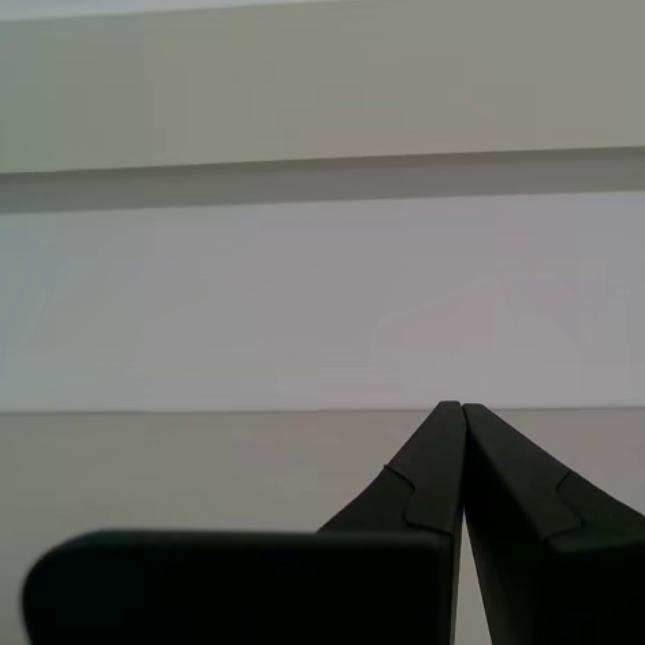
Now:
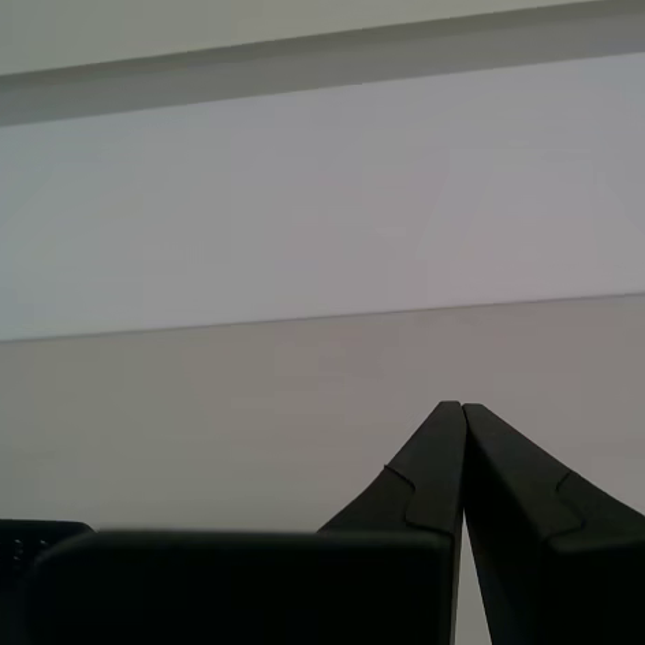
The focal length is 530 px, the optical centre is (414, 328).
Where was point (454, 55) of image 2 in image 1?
[455, 182]
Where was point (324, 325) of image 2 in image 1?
[314, 420]
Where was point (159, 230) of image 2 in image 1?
[161, 317]
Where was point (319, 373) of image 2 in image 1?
[305, 471]
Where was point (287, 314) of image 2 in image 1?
[278, 406]
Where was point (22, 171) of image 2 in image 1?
[38, 254]
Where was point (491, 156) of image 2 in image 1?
[485, 272]
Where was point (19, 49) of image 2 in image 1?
[57, 153]
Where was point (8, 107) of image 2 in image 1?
[36, 197]
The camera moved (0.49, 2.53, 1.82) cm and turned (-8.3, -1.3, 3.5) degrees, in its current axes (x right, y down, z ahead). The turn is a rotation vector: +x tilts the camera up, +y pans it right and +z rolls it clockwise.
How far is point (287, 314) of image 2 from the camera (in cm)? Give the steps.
In image 1: (278, 406)
Lens distortion: small
Without the rotation = (278, 406) rotated by (8.3, 1.3, -3.5) degrees = (295, 336)
Shift in y = 336 - 314 = 22 px
Pixels from centre = 336 - 328 = 8 px
Depth = (focal length * move down - pixels from centre * move ahead) / shift = (530 * 2.53 - 8 * 1.82) / 22 = (1340.9 - 14.56) / 22 = 1326.34 / 22 = 60.3 cm
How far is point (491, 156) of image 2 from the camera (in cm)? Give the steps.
In image 1: (485, 272)
Lens distortion: small
Without the rotation = (485, 272) rotated by (8.3, 1.3, -3.5) degrees = (493, 188)
Shift in y = 188 - 156 = 32 px
Pixels from centre = 188 - 328 = -140 px
Depth = (focal length * move down - pixels from centre * move ahead) / shift = (530 * 2.53 - (-140) * 1.82) / 32 = (1340.9 - (-254.8)) / 32 = 1595.7 / 32 = 49.9 cm
